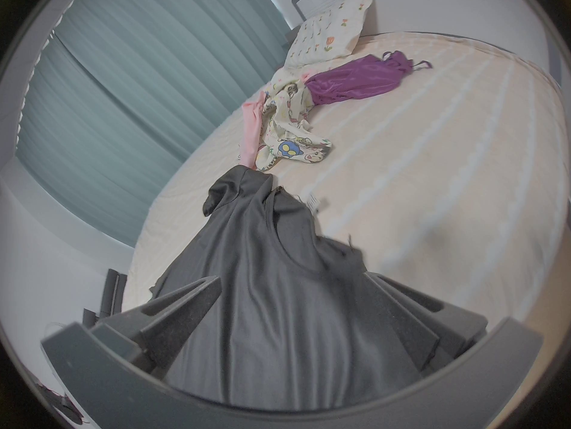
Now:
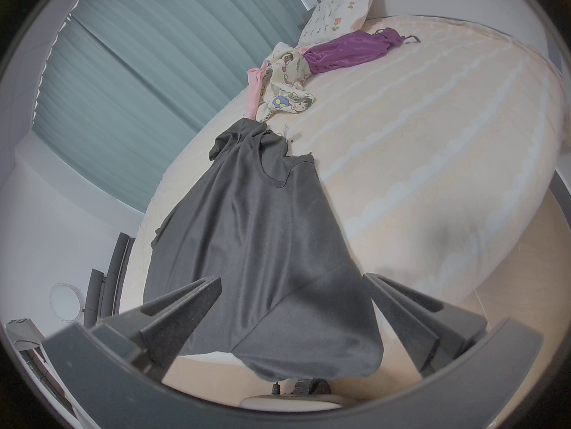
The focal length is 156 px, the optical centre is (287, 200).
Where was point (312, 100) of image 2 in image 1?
[330, 148]
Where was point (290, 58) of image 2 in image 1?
[295, 89]
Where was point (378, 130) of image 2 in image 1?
[430, 207]
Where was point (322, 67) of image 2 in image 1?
[328, 97]
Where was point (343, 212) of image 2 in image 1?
hidden
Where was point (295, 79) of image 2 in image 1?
[299, 114]
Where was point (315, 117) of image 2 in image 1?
[341, 174]
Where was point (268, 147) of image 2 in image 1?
[283, 215]
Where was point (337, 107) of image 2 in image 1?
[367, 163]
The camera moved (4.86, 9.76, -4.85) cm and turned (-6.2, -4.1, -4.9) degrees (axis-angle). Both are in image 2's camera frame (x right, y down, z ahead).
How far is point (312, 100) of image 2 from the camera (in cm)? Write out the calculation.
In image 1: (330, 148)
Lens distortion: too large to triangulate
Depth ~ 29.3 cm
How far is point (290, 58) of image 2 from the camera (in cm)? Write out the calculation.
In image 1: (295, 89)
Lens distortion: too large to triangulate
Depth ~ 31.4 cm
